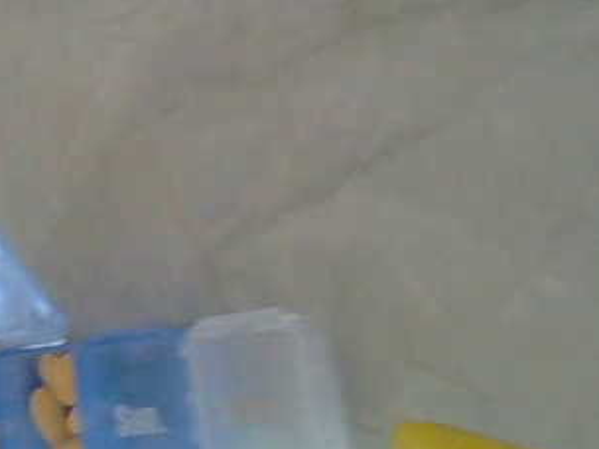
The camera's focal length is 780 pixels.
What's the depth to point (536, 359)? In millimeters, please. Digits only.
168
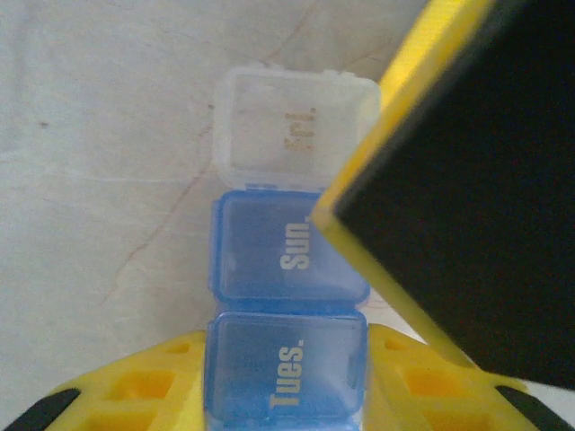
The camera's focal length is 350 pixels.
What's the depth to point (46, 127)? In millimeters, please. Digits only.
96
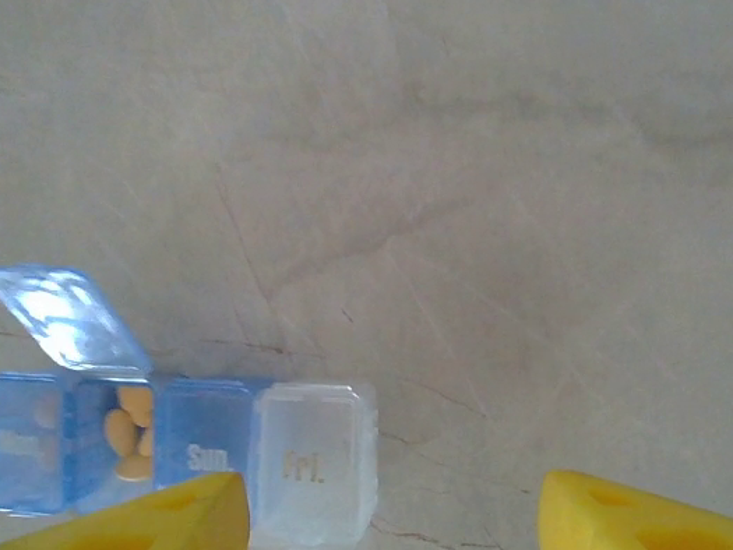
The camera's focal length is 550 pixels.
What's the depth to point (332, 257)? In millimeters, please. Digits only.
160
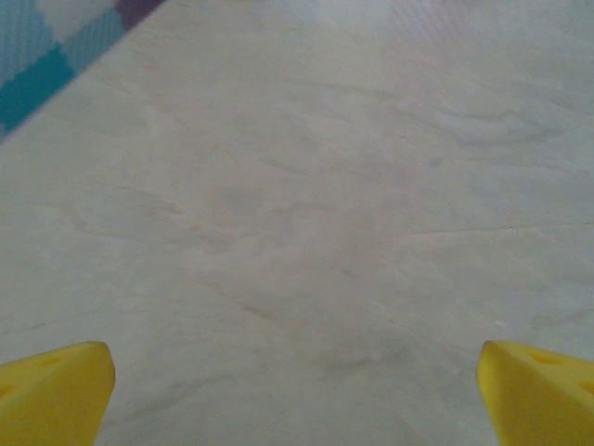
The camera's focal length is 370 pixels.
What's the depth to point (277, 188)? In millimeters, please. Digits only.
195
